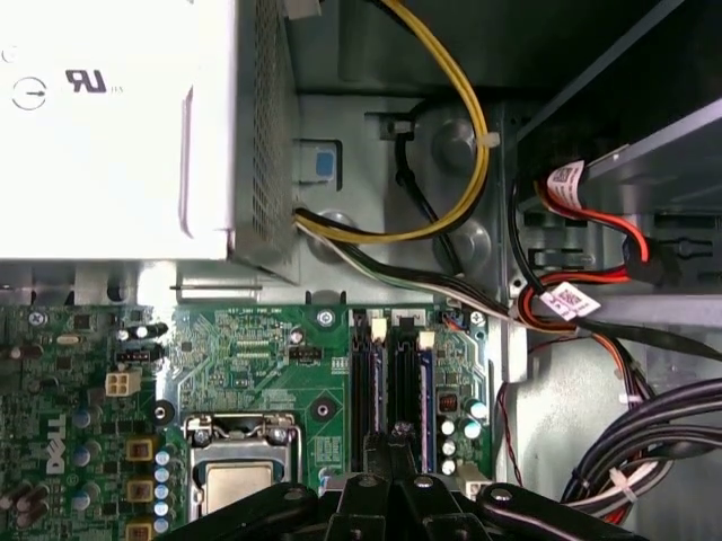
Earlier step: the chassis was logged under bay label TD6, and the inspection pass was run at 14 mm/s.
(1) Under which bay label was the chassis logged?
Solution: The chassis was logged under bay label TD6.
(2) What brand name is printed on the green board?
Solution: DELL
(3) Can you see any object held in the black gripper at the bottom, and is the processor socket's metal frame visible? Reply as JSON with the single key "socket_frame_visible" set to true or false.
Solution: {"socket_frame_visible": true}
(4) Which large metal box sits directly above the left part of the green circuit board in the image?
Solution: the power supply
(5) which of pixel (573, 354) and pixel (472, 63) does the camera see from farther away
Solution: pixel (573, 354)
